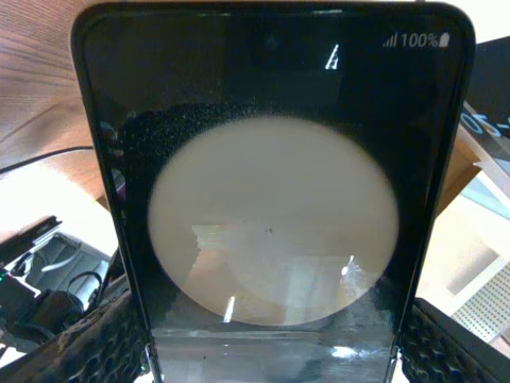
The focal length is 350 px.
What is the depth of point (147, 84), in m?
0.06
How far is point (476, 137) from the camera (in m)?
1.04
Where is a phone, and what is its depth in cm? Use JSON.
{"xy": [272, 106], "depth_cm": 6.5}
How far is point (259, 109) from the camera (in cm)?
6.6
